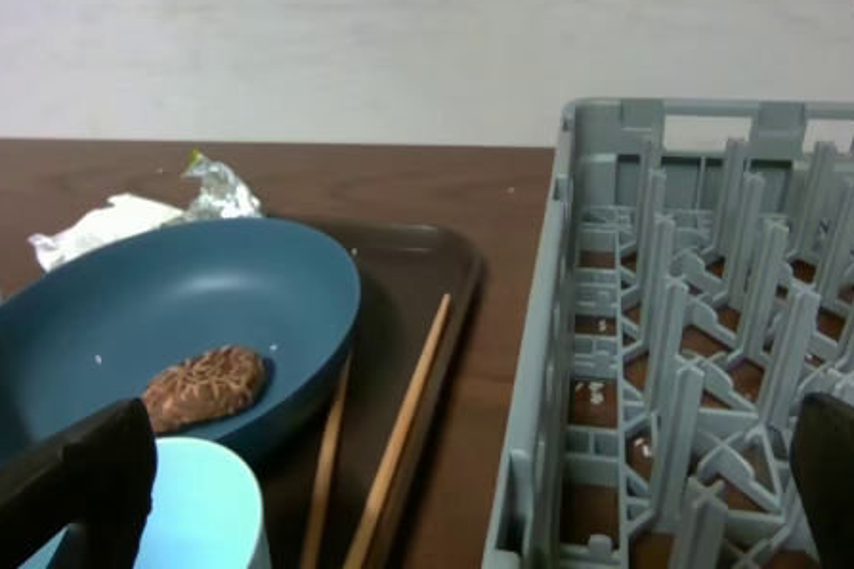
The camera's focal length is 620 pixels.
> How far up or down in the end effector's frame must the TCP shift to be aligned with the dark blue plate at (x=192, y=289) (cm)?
13.5 centimeters down
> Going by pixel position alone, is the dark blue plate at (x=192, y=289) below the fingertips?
no
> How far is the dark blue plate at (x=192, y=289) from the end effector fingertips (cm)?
about 35.9 centimeters
